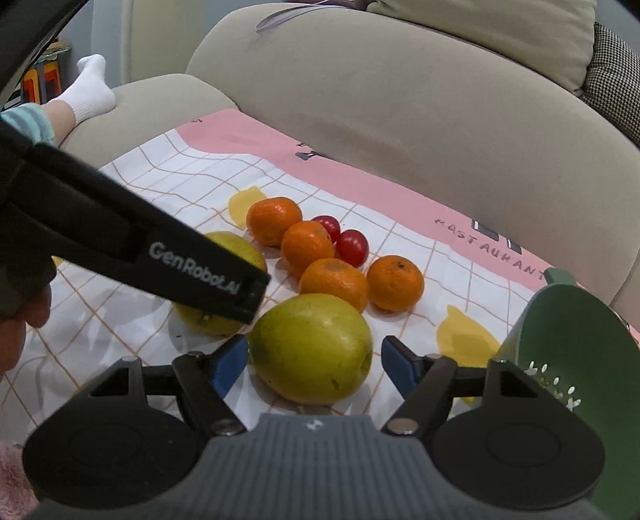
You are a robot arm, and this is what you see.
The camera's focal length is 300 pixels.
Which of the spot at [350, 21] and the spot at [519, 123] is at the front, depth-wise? The spot at [519, 123]
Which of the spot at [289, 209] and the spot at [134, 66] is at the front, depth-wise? The spot at [289, 209]
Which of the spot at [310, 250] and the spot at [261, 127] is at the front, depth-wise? The spot at [310, 250]
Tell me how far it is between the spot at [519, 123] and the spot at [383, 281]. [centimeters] 34.7 centimeters
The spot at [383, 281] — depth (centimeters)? 21.5 centimeters
